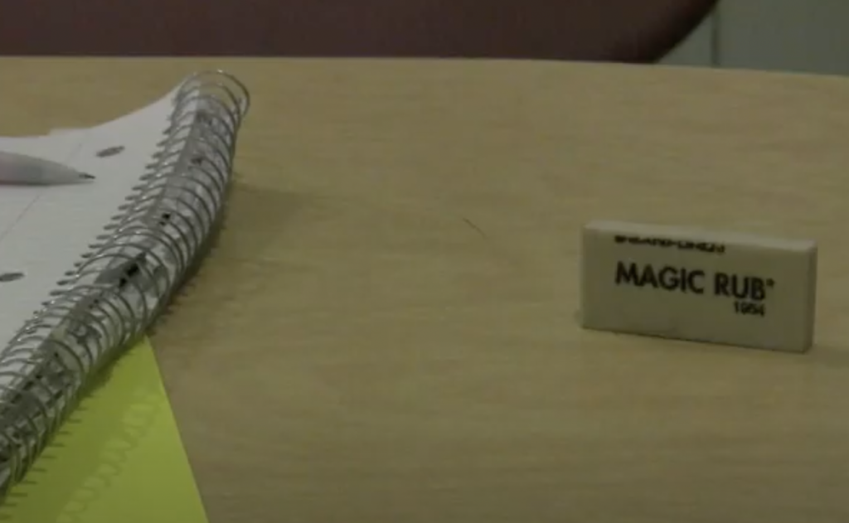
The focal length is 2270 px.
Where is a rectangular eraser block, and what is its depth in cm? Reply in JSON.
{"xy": [698, 284], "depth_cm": 53.6}
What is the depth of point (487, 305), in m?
0.571
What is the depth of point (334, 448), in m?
0.517
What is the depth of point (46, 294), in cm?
55.5
